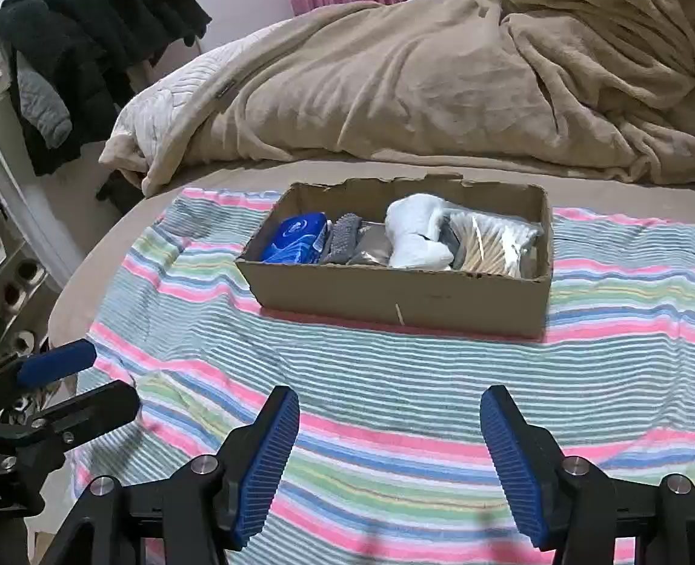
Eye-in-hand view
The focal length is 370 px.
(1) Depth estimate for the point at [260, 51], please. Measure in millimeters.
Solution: 616 mm
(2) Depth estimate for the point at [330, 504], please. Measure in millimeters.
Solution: 216 mm
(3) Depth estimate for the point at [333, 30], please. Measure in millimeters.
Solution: 646 mm
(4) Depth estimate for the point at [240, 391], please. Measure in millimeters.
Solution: 295 mm
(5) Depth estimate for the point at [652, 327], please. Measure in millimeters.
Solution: 214 mm
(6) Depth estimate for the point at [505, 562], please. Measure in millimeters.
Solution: 138 mm
